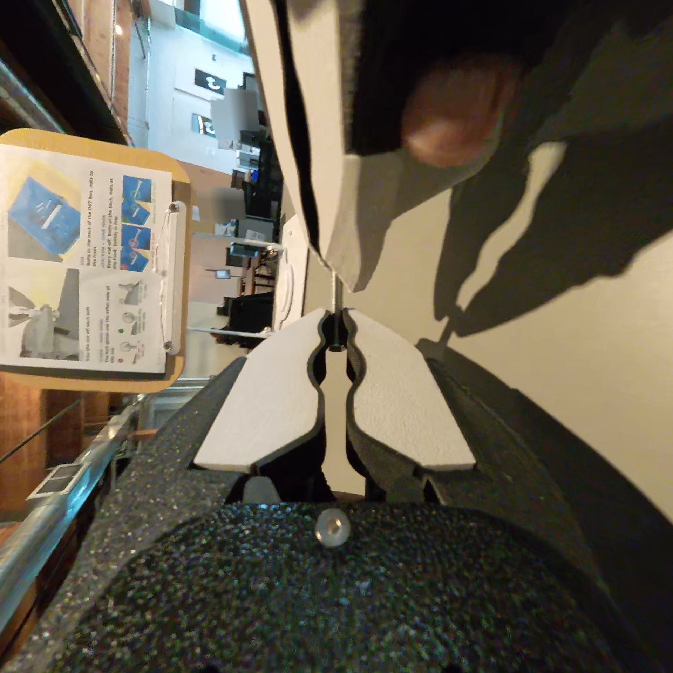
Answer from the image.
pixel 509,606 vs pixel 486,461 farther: pixel 486,461
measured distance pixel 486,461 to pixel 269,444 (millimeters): 51
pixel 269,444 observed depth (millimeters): 68
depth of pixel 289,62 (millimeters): 79
